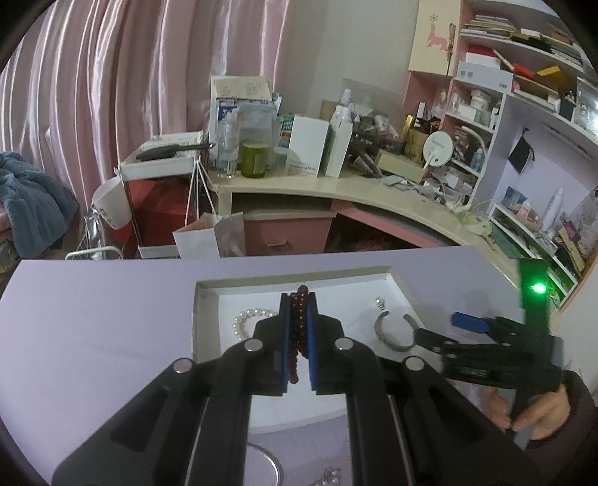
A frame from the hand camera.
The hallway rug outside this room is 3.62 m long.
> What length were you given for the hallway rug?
3.62 m
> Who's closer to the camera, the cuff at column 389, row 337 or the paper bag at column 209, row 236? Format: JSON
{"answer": "cuff"}
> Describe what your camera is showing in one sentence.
A black gripper holds dark red beads over a white tray of jewellery, with a messy desk and crowded shelves behind it and a person's hand gripping a black device with a green light at the right.
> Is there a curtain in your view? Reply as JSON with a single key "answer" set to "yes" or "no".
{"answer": "yes"}
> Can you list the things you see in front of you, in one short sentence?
I see jewellery in a white tray on a pale purple table, a cluttered desk, shelves, pink curtains and a hand holding a black device.
